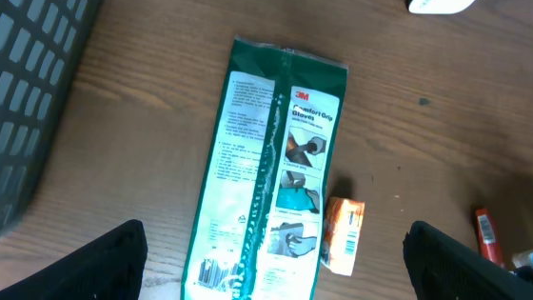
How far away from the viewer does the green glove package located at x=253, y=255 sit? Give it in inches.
12.2 in.
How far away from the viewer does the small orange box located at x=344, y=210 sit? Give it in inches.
12.7 in.
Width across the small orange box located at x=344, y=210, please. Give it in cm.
3.5 cm.
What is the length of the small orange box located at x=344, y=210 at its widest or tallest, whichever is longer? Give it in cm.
7.5 cm.
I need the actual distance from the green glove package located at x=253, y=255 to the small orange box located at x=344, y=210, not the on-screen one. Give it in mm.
104 mm.
